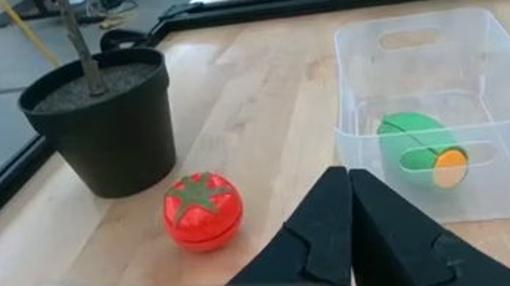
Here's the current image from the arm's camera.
whats the distance gripper tips -> the potted plant Answer: 29.5 cm
What's the left/right, up/down, in/out move that gets the jaws onto the red tomato? Answer: left by 8.3 cm, down by 11.1 cm, forward by 18.6 cm
